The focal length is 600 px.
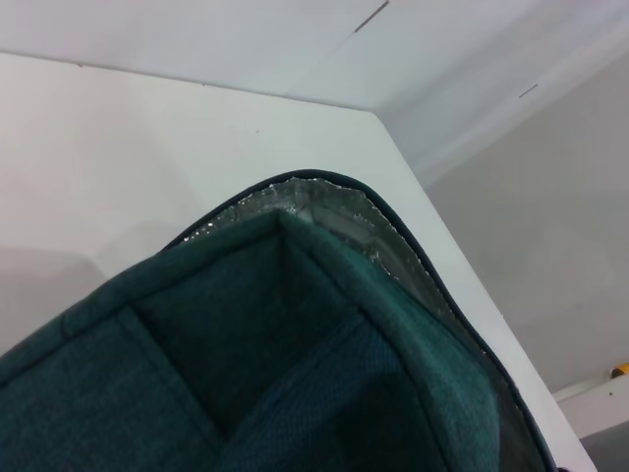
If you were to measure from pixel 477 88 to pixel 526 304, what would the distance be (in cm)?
84.7

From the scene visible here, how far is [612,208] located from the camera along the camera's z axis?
1529 millimetres

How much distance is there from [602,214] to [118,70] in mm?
1403

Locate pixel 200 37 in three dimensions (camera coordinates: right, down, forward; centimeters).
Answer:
(-8.5, -15.9, 47.6)

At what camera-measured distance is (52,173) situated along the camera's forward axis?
14.41 inches

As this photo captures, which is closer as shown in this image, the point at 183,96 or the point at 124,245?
the point at 124,245

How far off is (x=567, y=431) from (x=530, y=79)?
67.7 centimetres

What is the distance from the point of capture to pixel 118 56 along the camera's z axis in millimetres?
447

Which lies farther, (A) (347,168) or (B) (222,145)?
(A) (347,168)

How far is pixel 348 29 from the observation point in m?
0.585

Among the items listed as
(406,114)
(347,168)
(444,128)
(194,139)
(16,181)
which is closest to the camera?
(16,181)

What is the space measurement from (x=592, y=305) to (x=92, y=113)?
1.509 meters

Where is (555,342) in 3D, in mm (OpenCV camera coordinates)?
(680, 288, 1662)

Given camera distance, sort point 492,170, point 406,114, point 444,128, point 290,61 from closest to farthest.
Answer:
point 290,61 → point 406,114 → point 444,128 → point 492,170

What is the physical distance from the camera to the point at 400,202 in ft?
2.517

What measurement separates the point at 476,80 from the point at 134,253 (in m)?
0.753

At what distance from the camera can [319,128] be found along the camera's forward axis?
69.2cm

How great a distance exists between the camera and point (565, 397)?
1752mm

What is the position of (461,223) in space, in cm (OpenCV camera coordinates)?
(43.4, -4.2, 170.5)

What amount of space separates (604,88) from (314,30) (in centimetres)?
118.6

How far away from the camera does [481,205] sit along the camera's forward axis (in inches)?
65.72

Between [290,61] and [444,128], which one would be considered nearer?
[290,61]

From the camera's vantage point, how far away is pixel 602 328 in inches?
63.05
